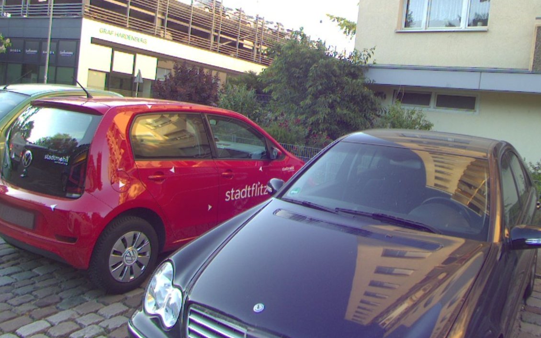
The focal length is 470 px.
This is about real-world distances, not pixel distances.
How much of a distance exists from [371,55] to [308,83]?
7.22ft

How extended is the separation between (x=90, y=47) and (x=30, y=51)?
495 cm

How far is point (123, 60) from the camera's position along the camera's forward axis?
30.5 meters

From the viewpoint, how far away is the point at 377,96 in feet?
42.5

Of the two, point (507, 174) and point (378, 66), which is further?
point (378, 66)

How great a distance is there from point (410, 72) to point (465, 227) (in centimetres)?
996

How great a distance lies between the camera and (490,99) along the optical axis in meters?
11.5

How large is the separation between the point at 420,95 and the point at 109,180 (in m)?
10.8

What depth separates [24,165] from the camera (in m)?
3.91

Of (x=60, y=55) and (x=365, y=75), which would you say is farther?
(x=60, y=55)

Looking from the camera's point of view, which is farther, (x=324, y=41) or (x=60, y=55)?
(x=60, y=55)

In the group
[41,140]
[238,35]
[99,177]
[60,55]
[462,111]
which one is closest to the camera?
[99,177]

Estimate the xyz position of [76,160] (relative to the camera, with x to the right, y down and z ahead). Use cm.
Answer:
(-144, -7, 361)

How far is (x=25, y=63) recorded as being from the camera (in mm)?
30921

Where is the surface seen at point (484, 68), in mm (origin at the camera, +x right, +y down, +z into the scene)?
(5382, -2433, 11462)

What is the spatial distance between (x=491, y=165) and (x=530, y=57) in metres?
9.43

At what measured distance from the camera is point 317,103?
1239 cm

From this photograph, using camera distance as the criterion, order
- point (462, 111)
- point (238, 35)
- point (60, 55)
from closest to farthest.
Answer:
point (462, 111)
point (60, 55)
point (238, 35)

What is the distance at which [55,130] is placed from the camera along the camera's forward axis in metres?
3.87

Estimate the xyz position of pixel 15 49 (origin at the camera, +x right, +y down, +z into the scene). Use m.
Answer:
(-16.48, -7.51, 31.44)

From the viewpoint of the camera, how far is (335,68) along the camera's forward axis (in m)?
12.0

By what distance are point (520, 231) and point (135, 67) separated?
31109 millimetres

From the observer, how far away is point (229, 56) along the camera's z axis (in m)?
37.7
